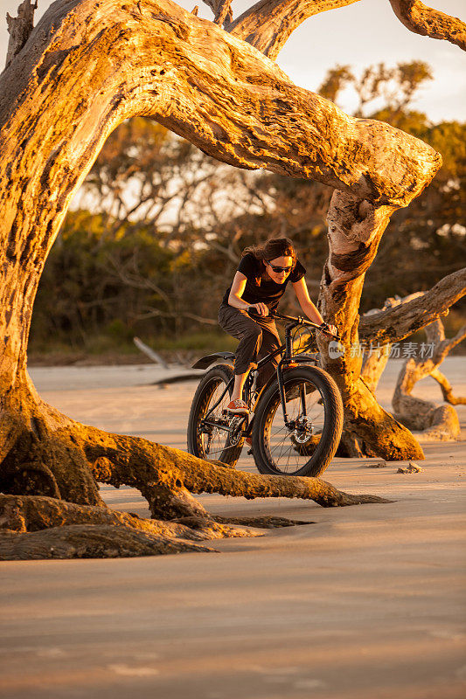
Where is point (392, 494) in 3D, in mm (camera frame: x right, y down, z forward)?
(959, 872, 11133)

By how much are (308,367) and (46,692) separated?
7.94 m

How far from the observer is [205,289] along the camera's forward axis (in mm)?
63906

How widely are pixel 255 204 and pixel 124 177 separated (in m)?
7.03

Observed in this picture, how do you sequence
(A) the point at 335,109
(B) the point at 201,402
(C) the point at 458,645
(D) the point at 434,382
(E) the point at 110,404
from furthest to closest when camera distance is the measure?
(D) the point at 434,382 > (E) the point at 110,404 > (B) the point at 201,402 > (A) the point at 335,109 > (C) the point at 458,645

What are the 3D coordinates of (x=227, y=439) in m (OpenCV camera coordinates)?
(-0.04, 0.65, 13.35)

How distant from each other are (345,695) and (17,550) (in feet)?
11.3

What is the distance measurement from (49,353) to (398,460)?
41723 mm

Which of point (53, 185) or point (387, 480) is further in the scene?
point (387, 480)

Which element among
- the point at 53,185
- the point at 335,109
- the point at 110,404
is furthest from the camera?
the point at 110,404

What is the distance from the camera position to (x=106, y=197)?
230 feet

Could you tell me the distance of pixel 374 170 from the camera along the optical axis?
12.6m

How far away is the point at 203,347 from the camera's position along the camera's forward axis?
55625mm

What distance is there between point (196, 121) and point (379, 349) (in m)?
8.04

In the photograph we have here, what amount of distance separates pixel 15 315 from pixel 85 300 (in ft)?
176

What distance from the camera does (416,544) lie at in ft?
24.5

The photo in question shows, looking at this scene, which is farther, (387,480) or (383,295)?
(383,295)

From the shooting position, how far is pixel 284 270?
1252cm

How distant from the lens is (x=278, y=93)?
1105 centimetres

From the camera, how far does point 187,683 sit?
4266mm

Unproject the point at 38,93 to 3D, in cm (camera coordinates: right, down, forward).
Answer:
(-91, -120, 866)

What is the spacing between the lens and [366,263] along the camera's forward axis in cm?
1416

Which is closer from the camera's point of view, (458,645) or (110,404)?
(458,645)
